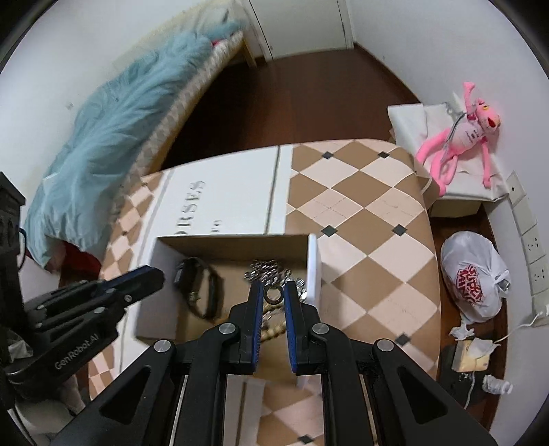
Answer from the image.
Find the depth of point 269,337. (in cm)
19.9
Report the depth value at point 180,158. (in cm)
117.8
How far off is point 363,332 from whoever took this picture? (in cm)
17.9
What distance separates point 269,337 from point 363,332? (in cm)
9.6
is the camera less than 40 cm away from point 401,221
yes
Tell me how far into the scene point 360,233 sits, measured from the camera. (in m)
0.224
